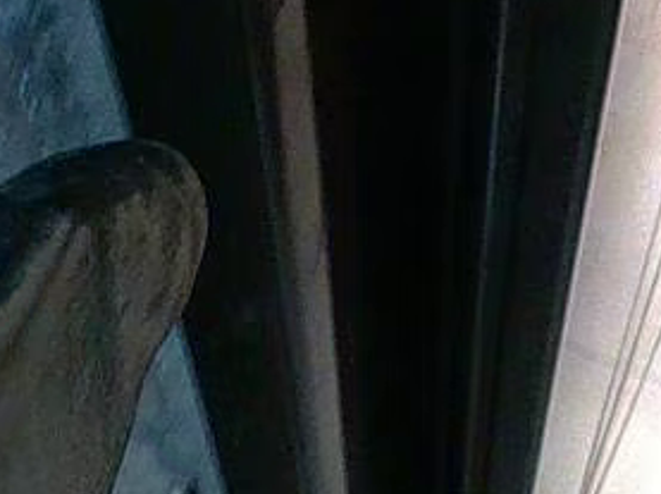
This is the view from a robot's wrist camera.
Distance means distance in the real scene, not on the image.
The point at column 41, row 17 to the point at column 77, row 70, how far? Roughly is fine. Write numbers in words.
Eight millimetres
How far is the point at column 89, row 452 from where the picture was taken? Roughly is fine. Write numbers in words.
Eighty millimetres
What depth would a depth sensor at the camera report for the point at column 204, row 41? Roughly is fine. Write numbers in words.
One hundred twelve millimetres
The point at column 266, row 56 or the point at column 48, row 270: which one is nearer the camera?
The point at column 48, row 270
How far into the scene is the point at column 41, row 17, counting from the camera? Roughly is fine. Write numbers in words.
One hundred seventeen millimetres
